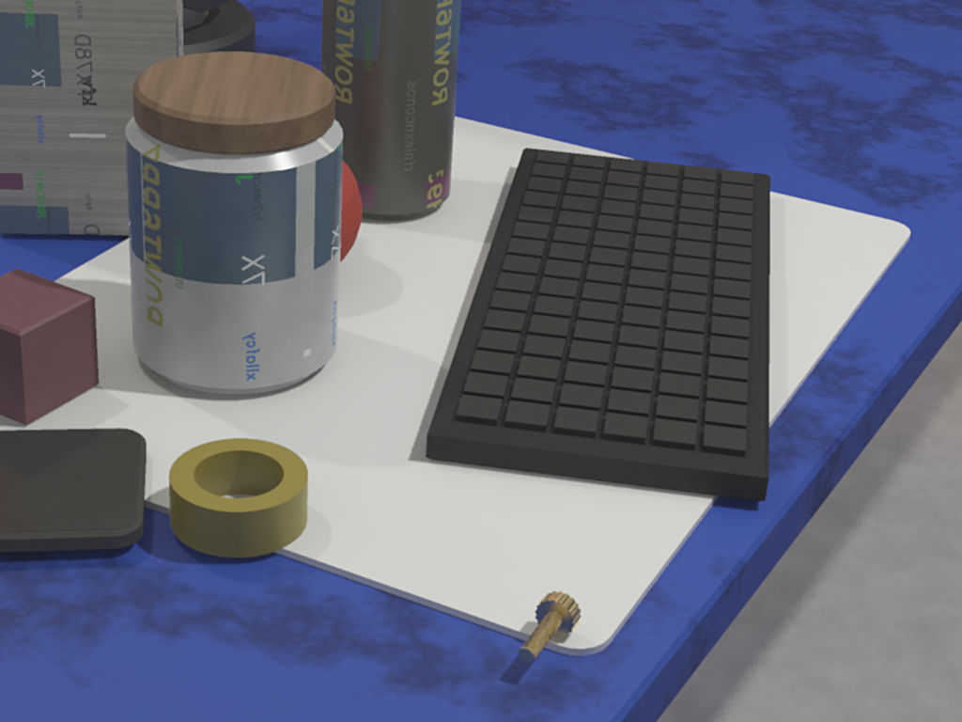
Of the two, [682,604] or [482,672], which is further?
[682,604]

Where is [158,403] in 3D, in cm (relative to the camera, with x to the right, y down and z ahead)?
(-12.9, 1.7, 72.1)

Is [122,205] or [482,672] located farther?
[122,205]

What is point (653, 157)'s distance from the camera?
0.993m

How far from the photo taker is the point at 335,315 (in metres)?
0.747

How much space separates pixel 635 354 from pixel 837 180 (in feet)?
0.930

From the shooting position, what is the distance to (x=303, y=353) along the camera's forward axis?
2.396 feet

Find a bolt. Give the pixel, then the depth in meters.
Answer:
[550, 622], 0.593 meters

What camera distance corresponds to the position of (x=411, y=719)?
56.5cm

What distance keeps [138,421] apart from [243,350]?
0.050 metres

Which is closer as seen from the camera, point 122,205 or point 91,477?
point 91,477

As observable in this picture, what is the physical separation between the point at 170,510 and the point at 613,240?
28.8cm

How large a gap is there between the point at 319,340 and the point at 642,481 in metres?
0.147

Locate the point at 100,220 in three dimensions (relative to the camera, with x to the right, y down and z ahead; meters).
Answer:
(-0.179, -0.066, 0.851)

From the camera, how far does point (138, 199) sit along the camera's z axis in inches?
27.67

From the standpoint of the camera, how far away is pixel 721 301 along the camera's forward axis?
795mm

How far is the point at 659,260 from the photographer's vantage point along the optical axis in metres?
0.828

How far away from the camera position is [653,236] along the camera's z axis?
33.62 inches
